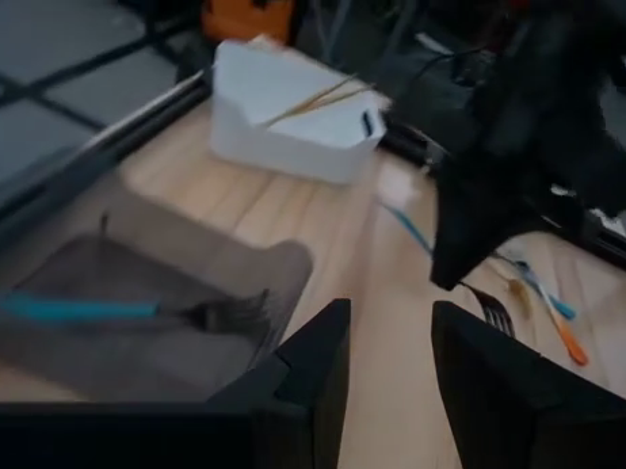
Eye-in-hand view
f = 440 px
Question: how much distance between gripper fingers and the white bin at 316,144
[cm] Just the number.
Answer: 40.8

